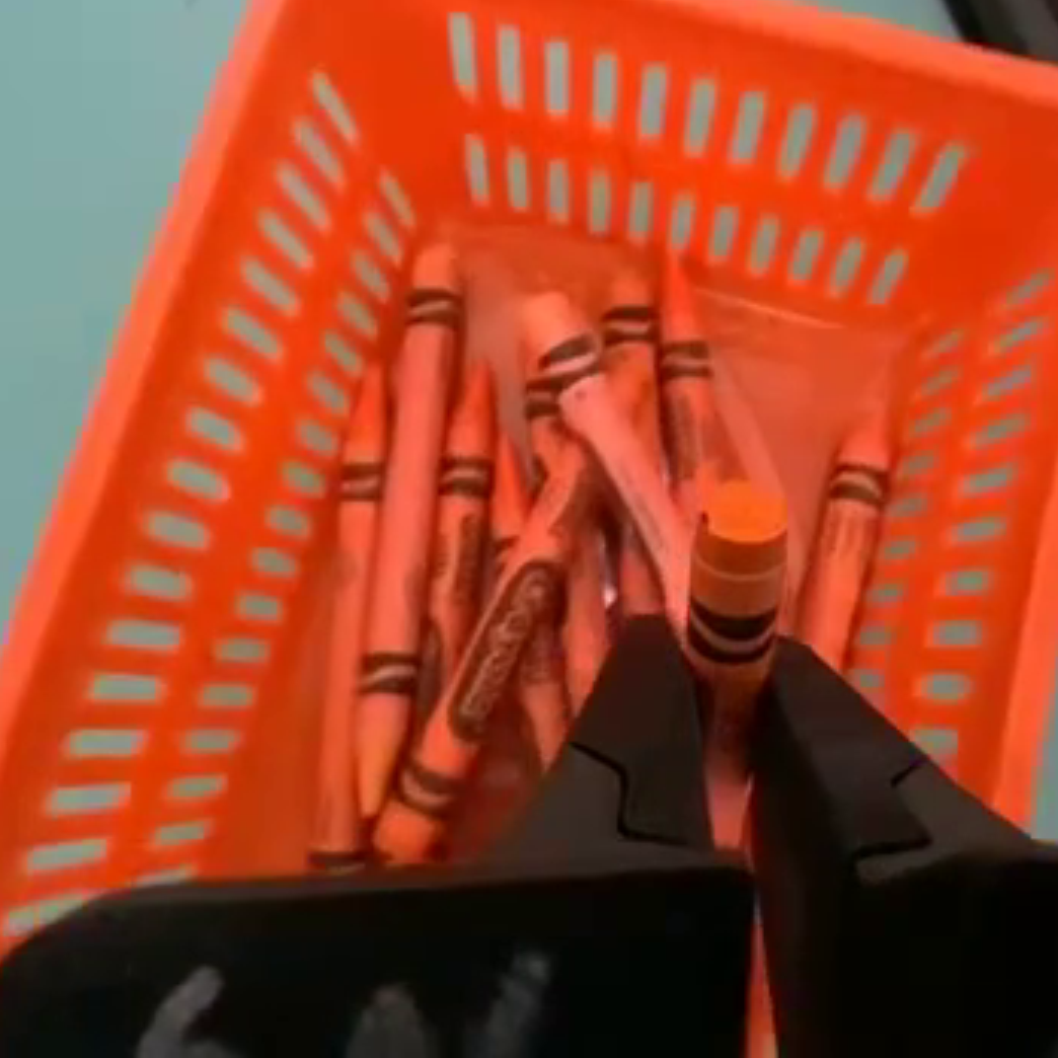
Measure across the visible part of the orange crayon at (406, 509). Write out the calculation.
Actual size: about 9.0 cm
Opposite edges: (368, 813), (441, 243)
Apparent size = sqrt((441 - 368)^2 + (813 - 243)^2) = 575 px
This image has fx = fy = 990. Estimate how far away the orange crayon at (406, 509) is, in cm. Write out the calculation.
Distance from the camera = focal length * actual size / apparent size = 990 * 9.0 / 575 = 15.5 cm
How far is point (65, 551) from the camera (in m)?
0.112
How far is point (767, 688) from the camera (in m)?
0.091
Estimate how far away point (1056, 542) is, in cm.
11.7
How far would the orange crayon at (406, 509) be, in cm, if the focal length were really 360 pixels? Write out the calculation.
Distance from the camera = focal length * actual size / apparent size = 360 * 9.0 / 575 = 5.6 cm
